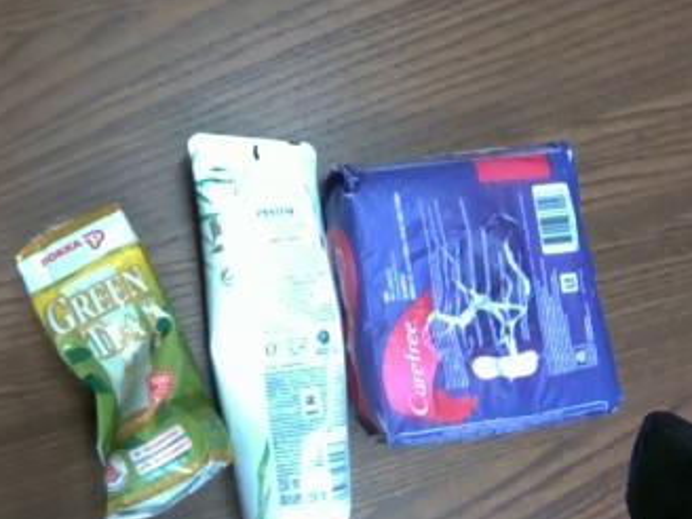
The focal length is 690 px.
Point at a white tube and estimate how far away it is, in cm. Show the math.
Pixel: (275, 340)
Edge pixels: (214, 364), (342, 350)
Span in the image = √((342 - 214)² + (364 - 350)²) = 129 px
Real span ≈ 5.9 cm
Distance = focal length · real span / span in the image = 690 · 5.9 / 129 = 31.6 cm
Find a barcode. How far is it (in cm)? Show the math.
Pixel: (558, 224)
Edge pixels: (550, 185), (561, 251)
Span in the image = √((561 - 550)² + (251 - 185)²) = 67 px
Real span ≈ 3.1 cm
Distance = focal length · real span / span in the image = 690 · 3.1 / 67 = 31.9 cm
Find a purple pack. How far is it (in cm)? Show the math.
Pixel: (482, 359)
Edge pixels: (451, 157), (492, 433)
Span in the image = √((492 - 451)² + (433 - 157)²) = 279 px
Real span ≈ 12.4 cm
Distance = focal length · real span / span in the image = 690 · 12.4 / 279 = 30.7 cm
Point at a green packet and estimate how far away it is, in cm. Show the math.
Pixel: (163, 446)
Edge pixels: (75, 221), (176, 501)
Span in the image = √((176 - 75)² + (501 - 221)²) = 298 px
Real span ≈ 12.7 cm
Distance = focal length · real span / span in the image = 690 · 12.7 / 298 = 29.4 cm
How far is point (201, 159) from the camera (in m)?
0.32
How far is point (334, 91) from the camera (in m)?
0.37
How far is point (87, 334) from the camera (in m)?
0.30
